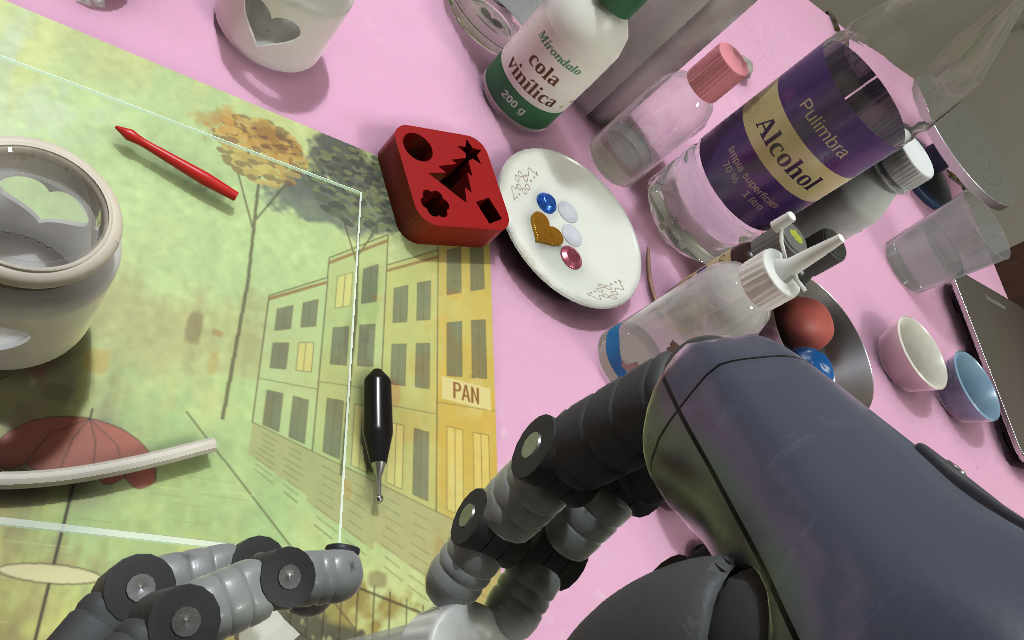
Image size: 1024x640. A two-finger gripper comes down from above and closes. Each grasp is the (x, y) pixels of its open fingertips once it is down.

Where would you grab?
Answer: [[387, 129], [469, 260]]

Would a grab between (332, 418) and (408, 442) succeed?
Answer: Yes

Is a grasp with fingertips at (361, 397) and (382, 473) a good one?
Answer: No

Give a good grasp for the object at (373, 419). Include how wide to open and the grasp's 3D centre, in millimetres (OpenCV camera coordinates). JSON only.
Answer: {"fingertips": [[335, 430], [407, 441]], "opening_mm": 34, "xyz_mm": [-60, 50, 341]}

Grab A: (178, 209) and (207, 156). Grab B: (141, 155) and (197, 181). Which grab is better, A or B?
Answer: A

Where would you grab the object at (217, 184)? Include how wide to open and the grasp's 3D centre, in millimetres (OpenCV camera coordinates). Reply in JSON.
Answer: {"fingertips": [[157, 190], [185, 150]], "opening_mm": 27, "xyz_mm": [-146, -64, 340]}

